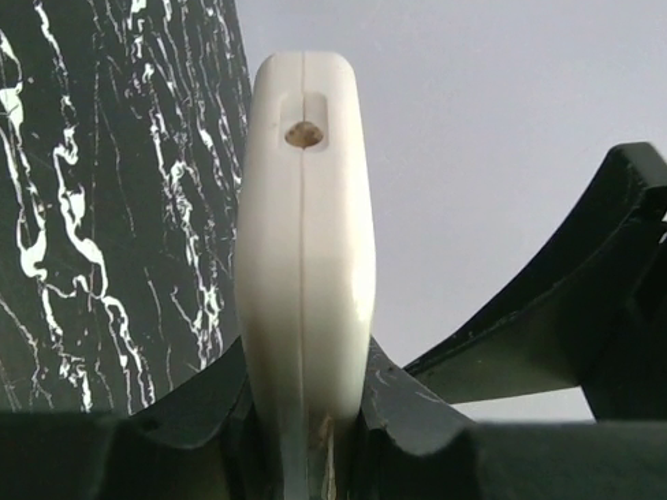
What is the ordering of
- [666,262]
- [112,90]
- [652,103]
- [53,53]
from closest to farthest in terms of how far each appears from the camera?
[666,262], [53,53], [112,90], [652,103]

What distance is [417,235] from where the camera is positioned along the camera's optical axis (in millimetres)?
737

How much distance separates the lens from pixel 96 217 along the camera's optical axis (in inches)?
12.28

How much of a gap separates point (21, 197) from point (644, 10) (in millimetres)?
693

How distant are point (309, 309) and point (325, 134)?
27 mm

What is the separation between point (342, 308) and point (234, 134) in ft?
1.77

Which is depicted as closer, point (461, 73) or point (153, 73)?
point (153, 73)

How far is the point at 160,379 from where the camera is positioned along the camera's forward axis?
0.36 m

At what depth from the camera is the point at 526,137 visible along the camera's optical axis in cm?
68.8

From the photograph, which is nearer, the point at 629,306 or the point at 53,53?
the point at 629,306

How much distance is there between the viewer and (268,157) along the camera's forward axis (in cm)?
7.0

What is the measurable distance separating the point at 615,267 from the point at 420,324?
0.62 meters

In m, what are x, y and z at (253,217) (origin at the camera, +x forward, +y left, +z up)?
(0.064, 0.010, 0.004)

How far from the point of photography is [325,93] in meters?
0.08

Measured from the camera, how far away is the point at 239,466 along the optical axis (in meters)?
0.07

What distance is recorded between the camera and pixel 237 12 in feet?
2.14

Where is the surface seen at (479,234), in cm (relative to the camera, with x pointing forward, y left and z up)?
(72.5, -19.5, 2.1)

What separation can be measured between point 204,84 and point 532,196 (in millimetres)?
439

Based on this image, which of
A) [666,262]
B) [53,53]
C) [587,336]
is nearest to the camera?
[666,262]

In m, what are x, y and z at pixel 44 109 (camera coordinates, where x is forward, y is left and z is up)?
(0.278, 0.154, 0.075)

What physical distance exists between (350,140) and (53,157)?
0.26 meters

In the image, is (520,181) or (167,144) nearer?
(167,144)

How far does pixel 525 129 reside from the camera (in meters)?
0.69
